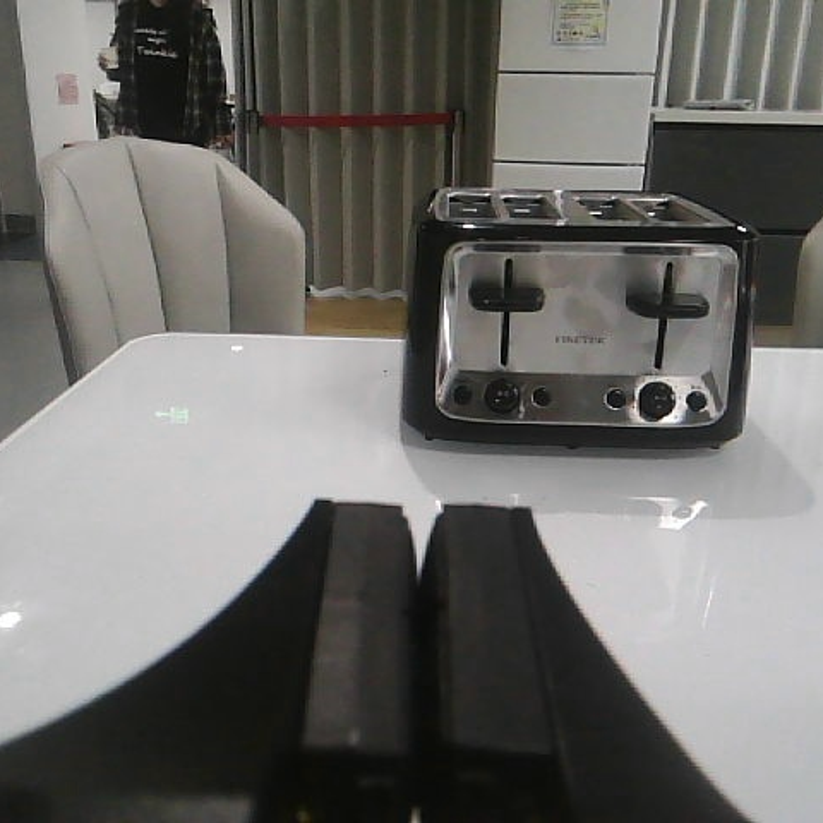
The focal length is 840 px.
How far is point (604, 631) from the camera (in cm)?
43.9
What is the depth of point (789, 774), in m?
0.35
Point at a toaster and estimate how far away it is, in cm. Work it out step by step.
Position in the image: (580, 318)
Edge pixels: (409, 311), (752, 324)
Span in pixels = √((752 - 409)² + (324 - 311)²) = 343 px
True span ≈ 25.1 cm
Depth = focal length · true span / span in pixels = 840 · 25.1 / 343 = 61.5 cm
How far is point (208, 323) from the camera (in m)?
1.68
